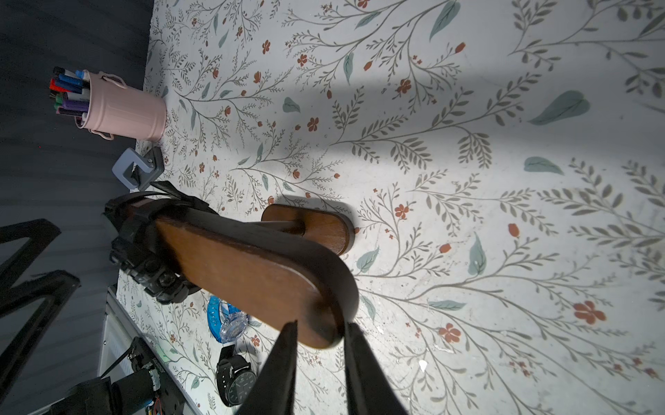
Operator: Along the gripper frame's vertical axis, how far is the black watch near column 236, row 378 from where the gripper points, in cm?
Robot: 24.2 down
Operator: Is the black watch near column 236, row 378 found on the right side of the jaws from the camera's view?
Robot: No
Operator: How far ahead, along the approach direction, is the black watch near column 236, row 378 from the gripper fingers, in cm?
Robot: 11.5
